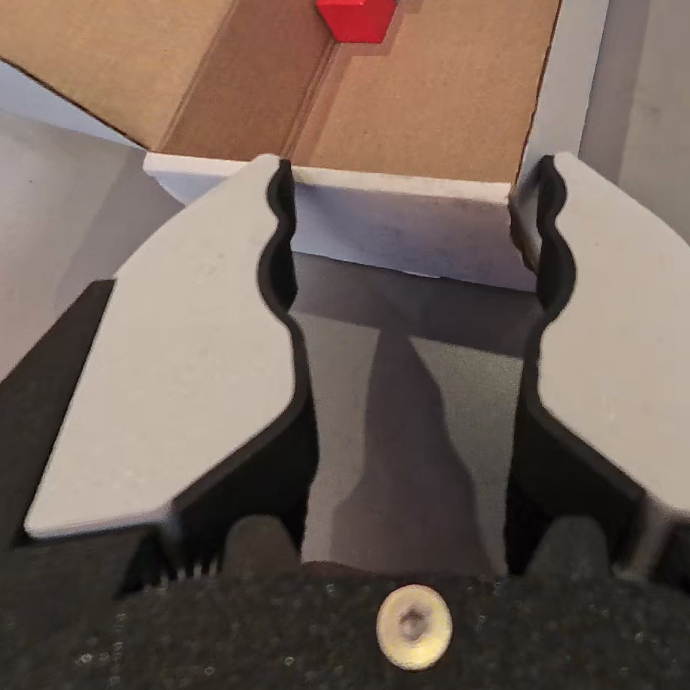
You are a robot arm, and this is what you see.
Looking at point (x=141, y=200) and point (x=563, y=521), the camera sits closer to point (x=563, y=521).
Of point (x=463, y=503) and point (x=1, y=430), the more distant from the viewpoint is point (x=463, y=503).
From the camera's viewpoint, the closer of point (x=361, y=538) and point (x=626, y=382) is point (x=626, y=382).
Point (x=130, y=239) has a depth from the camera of 0.236m.
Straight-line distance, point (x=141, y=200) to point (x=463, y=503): 0.165m.
